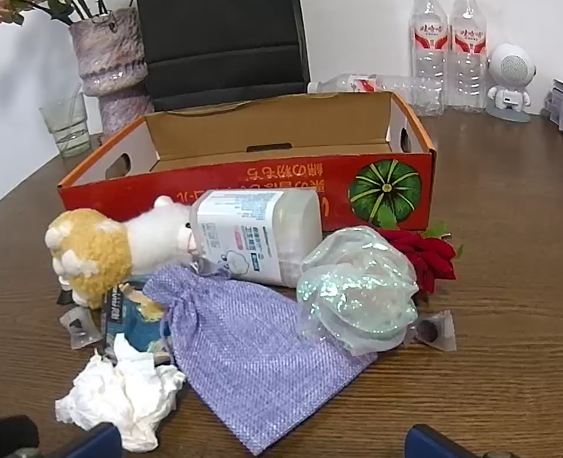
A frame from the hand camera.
far object the surface at <116, 382> vs the surface at <394, 185>: the surface at <394, 185>
d(the surface at <513, 336>, the surface at <16, 18>): 82.5 cm
depth of the surface at <82, 230>: 31.4 cm
depth order the surface at <513, 336> vs the surface at <10, 95> - farther: the surface at <10, 95>
farthest of the surface at <502, 312> and the surface at <16, 18>: the surface at <16, 18>
the surface at <82, 230> to the surface at <502, 312> straight line: 31.5 cm
3D distance between the surface at <116, 382> and the surface at <10, 95>: 96.0 cm
